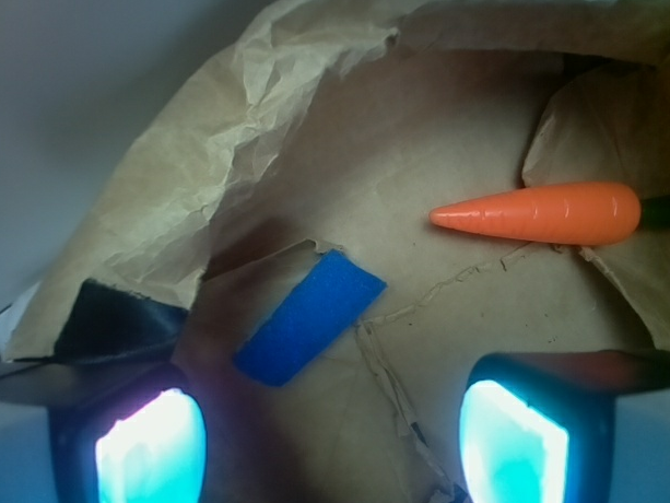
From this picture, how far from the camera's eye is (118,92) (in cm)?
18.1

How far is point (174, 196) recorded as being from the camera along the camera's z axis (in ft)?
0.244

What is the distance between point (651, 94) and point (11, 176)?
326 mm

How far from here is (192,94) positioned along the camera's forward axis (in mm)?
80

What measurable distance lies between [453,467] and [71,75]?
0.285 meters

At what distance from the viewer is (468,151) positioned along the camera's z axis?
176 millimetres

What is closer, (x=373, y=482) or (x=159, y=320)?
(x=159, y=320)

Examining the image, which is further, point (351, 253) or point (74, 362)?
point (351, 253)

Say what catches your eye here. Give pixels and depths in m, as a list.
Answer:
- blue sponge (307, 317): 0.155 m
- crumpled brown paper bag wall (241, 115): 0.076 m
- orange carrot (540, 212): 0.151 m

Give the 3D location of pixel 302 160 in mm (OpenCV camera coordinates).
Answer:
(-15, -41, 163)

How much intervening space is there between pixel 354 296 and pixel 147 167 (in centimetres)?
10.0

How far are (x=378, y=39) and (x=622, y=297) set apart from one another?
183 millimetres

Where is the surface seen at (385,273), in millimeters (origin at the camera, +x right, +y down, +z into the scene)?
(25, 11, 178)

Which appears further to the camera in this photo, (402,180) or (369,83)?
(402,180)

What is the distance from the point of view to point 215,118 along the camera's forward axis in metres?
0.076

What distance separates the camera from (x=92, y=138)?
0.183 m

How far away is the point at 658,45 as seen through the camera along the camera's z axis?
10.7cm

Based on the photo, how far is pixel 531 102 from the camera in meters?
0.173
